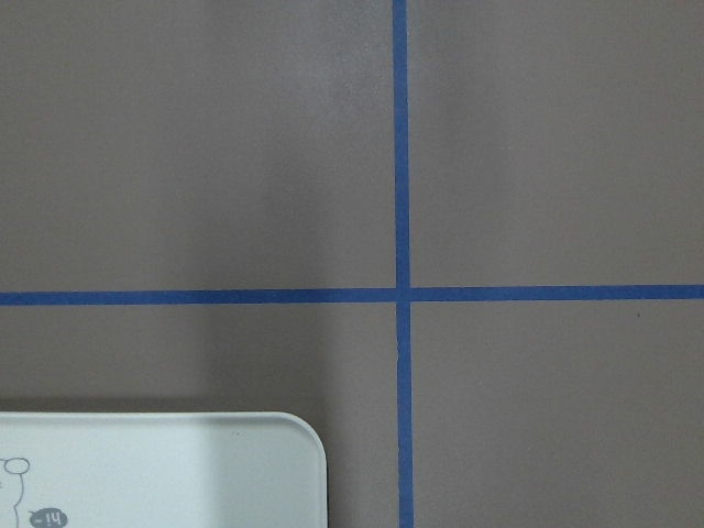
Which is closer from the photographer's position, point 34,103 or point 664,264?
point 664,264

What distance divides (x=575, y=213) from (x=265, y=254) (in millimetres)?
224

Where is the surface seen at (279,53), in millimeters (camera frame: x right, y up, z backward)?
(-53, 154, -375)

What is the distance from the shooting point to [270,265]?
370 millimetres

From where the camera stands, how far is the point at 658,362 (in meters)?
0.356

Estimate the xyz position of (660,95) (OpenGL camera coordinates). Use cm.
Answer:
(22.1, 12.0, -36.2)

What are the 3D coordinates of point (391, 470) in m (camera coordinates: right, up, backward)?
(0.028, -0.148, -0.361)

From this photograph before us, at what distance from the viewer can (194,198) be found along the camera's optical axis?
0.374m

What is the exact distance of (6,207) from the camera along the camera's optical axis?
37.9 centimetres

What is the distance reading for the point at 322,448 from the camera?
35.5 centimetres

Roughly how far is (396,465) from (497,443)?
73mm

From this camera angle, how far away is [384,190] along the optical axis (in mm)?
368

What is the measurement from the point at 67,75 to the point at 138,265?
0.154m

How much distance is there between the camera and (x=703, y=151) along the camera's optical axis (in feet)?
1.179

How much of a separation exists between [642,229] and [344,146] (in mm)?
220

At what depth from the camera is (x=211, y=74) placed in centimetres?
37.6

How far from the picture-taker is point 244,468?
1.187 feet

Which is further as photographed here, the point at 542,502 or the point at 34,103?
the point at 34,103

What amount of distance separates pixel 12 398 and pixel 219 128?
0.252 meters

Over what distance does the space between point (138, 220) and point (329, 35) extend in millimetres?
196
